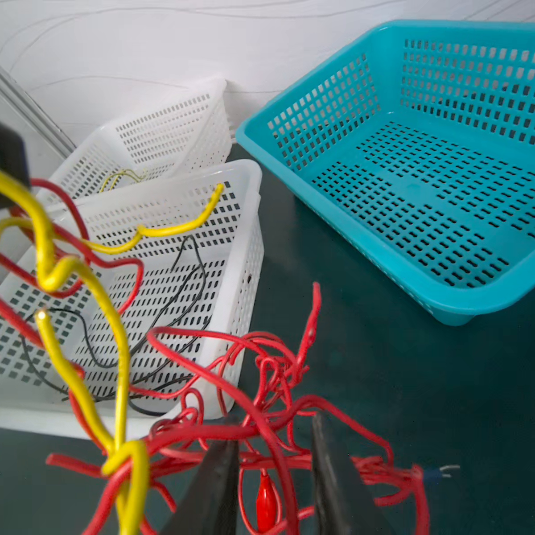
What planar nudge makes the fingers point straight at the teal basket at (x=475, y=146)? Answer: right: 10 in; up: 2 in
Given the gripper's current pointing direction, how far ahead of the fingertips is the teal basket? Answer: 13 in
